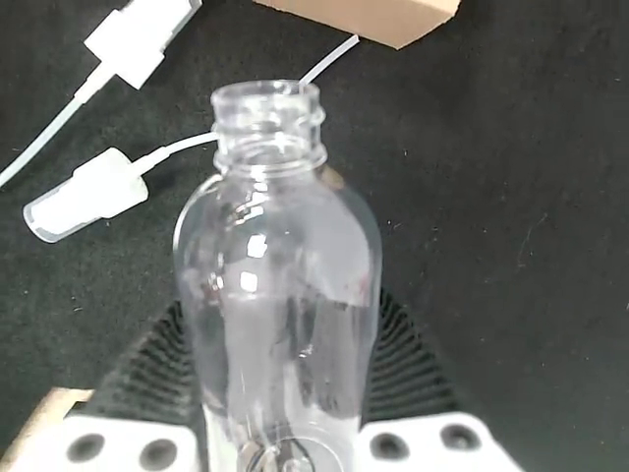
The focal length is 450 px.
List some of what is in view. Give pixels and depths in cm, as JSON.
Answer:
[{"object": "uncapped bottle", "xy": [277, 237], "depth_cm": 9.6}]

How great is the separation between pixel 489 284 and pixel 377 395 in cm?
14.5

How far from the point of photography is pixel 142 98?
180 mm

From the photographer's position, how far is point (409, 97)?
193mm

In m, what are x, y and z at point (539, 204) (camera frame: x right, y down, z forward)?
(0.108, -0.012, 0.210)

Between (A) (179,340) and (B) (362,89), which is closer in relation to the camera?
(A) (179,340)

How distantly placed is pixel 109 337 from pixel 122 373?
12.0 cm

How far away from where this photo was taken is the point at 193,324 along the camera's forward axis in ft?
0.331

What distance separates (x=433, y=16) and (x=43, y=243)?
17.4cm

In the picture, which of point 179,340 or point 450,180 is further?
point 450,180

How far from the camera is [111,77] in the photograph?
17.7cm

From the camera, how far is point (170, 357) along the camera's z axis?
0.098m

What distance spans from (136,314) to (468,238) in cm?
15.5

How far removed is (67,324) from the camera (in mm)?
194

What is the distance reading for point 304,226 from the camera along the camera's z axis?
0.098 meters

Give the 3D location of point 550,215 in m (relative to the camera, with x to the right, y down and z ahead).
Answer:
(0.114, -0.007, 0.212)

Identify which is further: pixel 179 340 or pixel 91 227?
pixel 91 227

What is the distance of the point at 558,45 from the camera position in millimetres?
197
